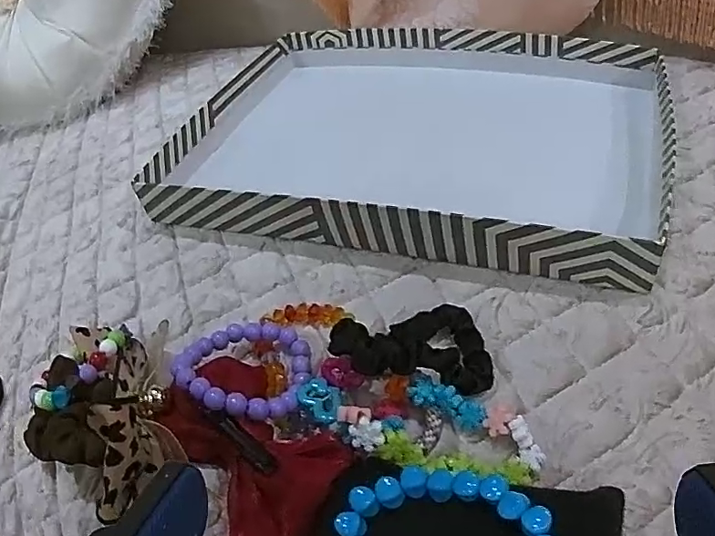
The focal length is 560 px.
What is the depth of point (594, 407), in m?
0.23
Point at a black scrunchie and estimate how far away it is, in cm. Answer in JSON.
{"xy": [393, 352], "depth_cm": 24.0}
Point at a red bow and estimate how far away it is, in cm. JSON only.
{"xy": [272, 508], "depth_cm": 19.5}
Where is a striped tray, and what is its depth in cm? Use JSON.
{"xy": [586, 257], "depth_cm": 26.3}
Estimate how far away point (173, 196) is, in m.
0.33
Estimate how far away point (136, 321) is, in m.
0.30
